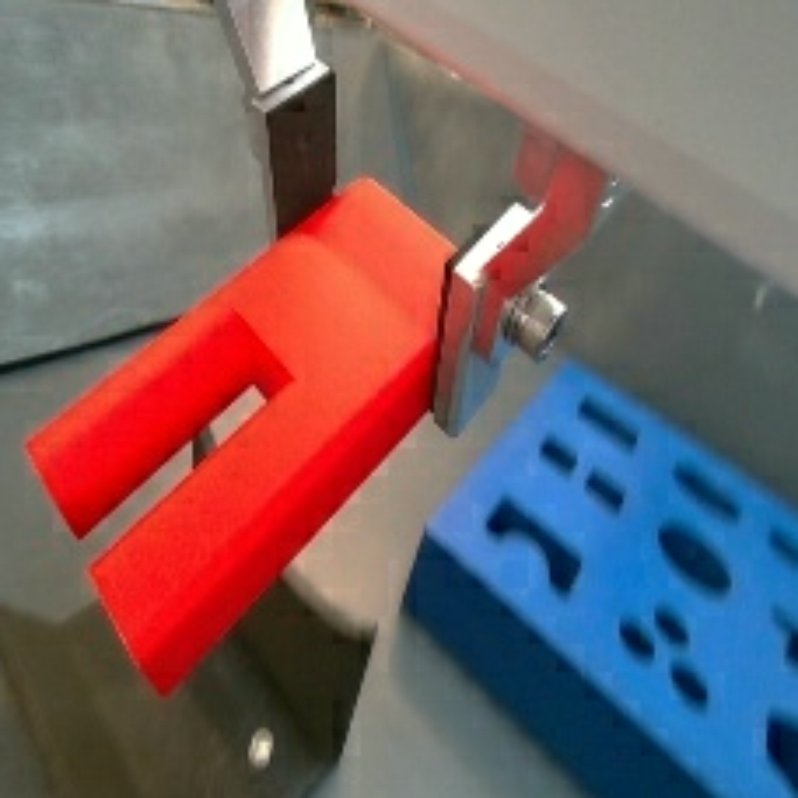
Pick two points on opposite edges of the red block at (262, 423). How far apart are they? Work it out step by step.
Real span ≈ 5.1 cm
Edges: (168, 329), (341, 502)
Apparent span = √((341 - 168)² + (502 - 329)²) = 245 px
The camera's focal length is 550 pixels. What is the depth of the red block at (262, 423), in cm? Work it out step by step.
Distance from the camera = focal length · real span / apparent span = 550 · 5.1 / 245 = 11.4 cm
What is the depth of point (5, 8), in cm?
39.1
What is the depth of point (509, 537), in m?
0.32
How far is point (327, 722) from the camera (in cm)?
23.8
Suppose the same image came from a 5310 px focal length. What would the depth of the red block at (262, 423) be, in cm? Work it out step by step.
Distance from the camera = focal length · real span / apparent span = 5310 · 5.1 / 245 = 110.5 cm
